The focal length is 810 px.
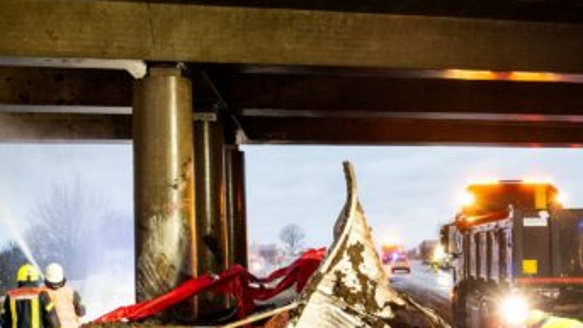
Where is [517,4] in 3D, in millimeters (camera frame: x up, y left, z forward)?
(2651, -3739, 13597)

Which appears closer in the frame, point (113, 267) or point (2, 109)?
point (2, 109)

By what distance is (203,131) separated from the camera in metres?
17.2

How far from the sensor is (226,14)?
13049mm

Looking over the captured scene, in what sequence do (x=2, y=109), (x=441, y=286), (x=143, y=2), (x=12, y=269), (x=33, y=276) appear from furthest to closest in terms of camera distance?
(x=12, y=269), (x=441, y=286), (x=2, y=109), (x=143, y=2), (x=33, y=276)

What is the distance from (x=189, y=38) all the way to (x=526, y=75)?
235 inches

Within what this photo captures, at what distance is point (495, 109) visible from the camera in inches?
676

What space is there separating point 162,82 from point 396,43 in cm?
399

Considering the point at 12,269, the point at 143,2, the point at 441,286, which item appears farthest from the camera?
the point at 12,269

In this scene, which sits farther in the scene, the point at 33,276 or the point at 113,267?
the point at 113,267

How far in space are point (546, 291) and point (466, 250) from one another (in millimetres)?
4186

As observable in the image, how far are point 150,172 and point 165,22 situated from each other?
94.7 inches

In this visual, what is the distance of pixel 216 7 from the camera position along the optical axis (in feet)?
42.7

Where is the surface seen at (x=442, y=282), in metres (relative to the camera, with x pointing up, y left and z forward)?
(-6.52, -8.26, 44.61)

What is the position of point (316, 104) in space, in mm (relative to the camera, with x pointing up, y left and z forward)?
(1244, -524, 16902)

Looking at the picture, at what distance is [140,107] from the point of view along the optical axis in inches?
518

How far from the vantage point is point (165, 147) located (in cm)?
1303

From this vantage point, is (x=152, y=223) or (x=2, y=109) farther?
(x=2, y=109)

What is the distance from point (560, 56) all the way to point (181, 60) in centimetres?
665

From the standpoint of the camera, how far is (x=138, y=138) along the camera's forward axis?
1322 centimetres

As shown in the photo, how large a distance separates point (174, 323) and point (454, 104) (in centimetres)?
787

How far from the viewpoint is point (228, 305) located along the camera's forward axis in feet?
54.8

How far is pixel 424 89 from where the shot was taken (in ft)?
55.9
